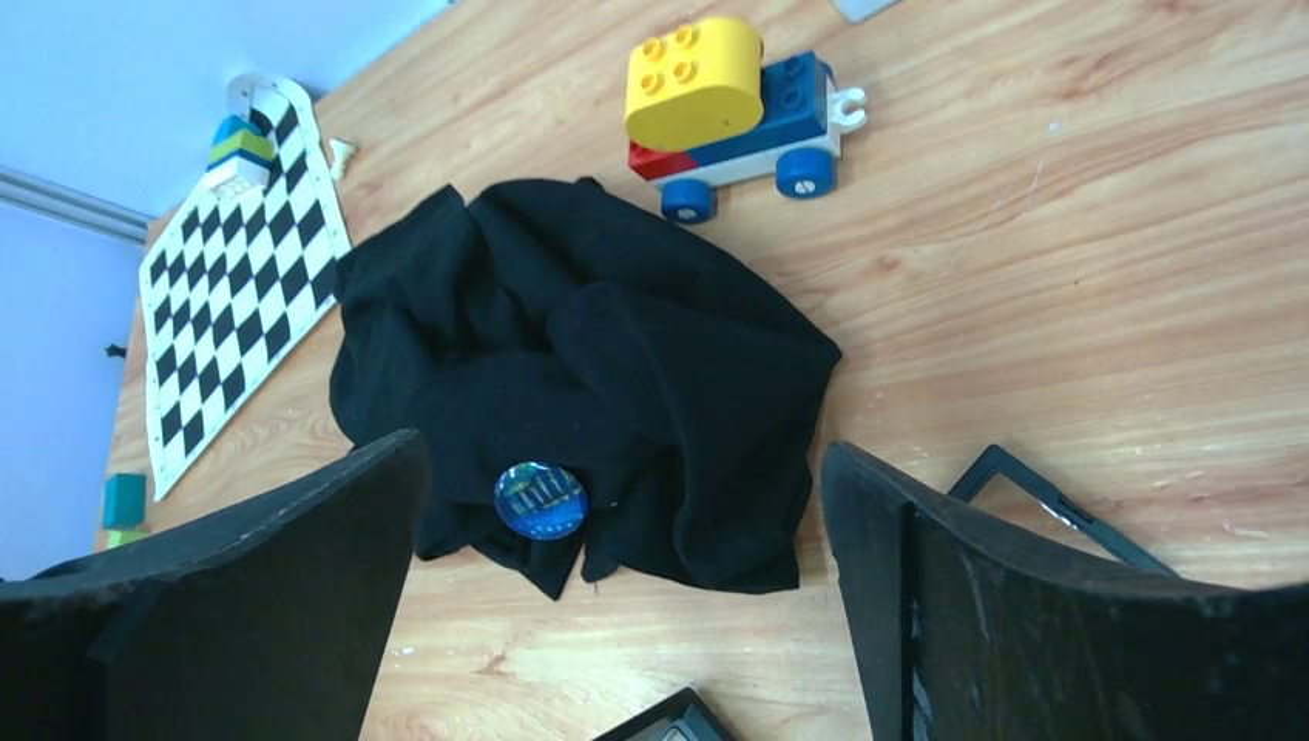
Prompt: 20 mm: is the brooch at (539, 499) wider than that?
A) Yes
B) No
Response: A)

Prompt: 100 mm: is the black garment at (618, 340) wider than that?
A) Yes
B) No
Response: A)

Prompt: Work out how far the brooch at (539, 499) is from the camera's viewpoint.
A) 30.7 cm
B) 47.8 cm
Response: A)

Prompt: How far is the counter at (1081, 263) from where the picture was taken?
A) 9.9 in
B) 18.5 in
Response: A)

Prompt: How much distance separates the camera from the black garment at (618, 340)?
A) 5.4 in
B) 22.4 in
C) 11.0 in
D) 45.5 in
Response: C)

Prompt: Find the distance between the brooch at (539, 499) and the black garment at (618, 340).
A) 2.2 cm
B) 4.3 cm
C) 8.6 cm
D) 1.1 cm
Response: C)

